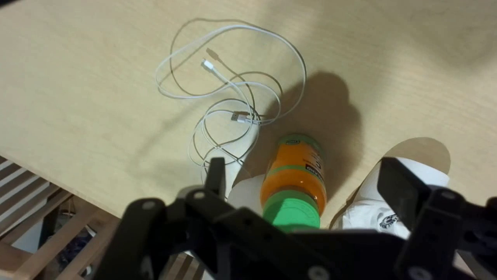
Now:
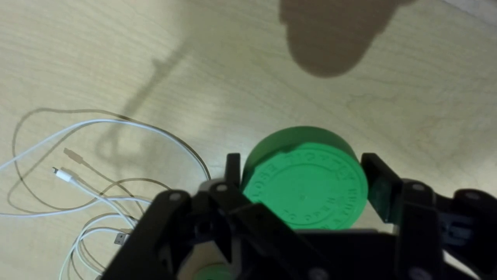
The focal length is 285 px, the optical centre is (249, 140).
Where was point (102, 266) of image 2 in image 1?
[216, 143]
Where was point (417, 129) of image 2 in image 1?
[457, 36]
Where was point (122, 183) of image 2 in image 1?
[242, 75]
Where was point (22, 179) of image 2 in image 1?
[172, 71]
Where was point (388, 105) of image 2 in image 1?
[438, 18]
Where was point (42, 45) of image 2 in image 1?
out of view
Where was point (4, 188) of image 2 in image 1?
[158, 78]
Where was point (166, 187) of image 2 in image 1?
[273, 79]
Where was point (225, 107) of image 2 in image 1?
[325, 18]
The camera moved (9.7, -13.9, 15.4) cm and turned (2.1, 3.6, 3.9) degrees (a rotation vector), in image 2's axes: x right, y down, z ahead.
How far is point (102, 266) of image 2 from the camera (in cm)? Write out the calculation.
Same point in image 1: (216, 143)
Lens distortion: small
With the camera's turn undone = (216, 143) rotated by (-2.1, -3.6, -3.9) degrees = (198, 156)
Disparity in y = 156 - 266 = -110 px
Pixels from centre = 156 - 140 = 16 px
Depth = (focal length * move down - pixels from centre * move ahead) / disparity = (285 * (-13.9) - 16 * 15.4) / (-110) = (-3961.5 - 246.4) / (-110) = -4207.9 / (-110) = 38.3 cm
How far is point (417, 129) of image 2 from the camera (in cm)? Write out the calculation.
Same point in image 1: (457, 36)
Lens distortion: small
With the camera's turn undone = (457, 36) rotated by (-2.1, -3.6, -3.9) degrees = (422, 39)
Disparity in y = 39 - 129 = -90 px
Pixels from centre = 39 - 140 = -101 px
Depth = (focal length * move down - pixels from centre * move ahead) / disparity = (285 * (-13.9) - (-101) * 15.4) / (-90) = (-3961.5 - (-1555.4)) / (-90) = -2406.1 / (-90) = 26.7 cm
